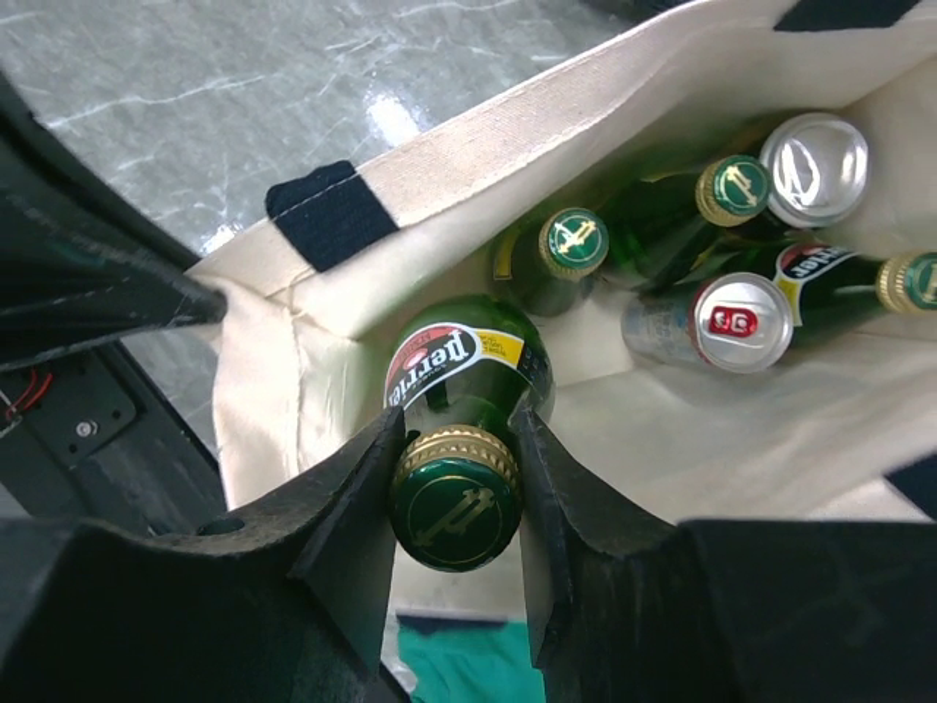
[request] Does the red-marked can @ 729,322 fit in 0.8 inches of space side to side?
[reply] No
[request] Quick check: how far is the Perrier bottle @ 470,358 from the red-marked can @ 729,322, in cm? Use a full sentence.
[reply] The distance from the Perrier bottle @ 470,358 to the red-marked can @ 729,322 is 18.0 centimeters.
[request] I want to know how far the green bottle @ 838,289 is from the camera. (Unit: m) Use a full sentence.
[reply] From where the picture was taken, the green bottle @ 838,289 is about 0.285 meters away.
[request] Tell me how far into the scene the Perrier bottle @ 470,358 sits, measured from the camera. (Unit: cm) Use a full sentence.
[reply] The distance from the camera to the Perrier bottle @ 470,358 is 17.1 centimeters.
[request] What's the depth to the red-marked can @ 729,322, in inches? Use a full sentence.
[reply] The red-marked can @ 729,322 appears at a camera distance of 11.6 inches.
